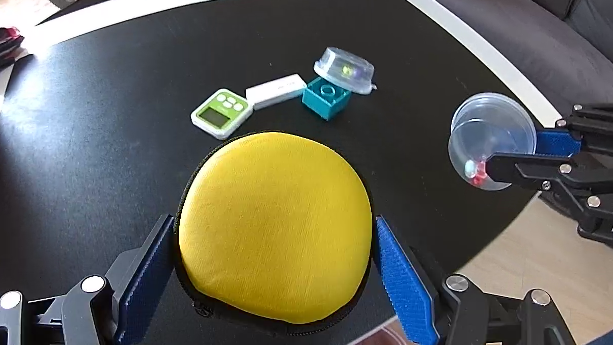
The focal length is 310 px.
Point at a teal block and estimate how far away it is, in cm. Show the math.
Position in the image: (321, 96)
Endpoints: (314, 112), (334, 84)
Apparent size = sqrt((334 - 314)**2 + (112 - 84)**2) = 34 px
Real size ~ 3.2 cm
Depth = focal length * real size / apparent size = 310 * 3.2 / 34 = 29.2 cm
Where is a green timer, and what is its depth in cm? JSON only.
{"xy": [225, 110], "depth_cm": 27.3}
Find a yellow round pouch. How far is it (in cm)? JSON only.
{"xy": [276, 218], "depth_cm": 10.2}
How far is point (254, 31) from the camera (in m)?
0.371
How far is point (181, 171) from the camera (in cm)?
23.9
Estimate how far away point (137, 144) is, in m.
0.252
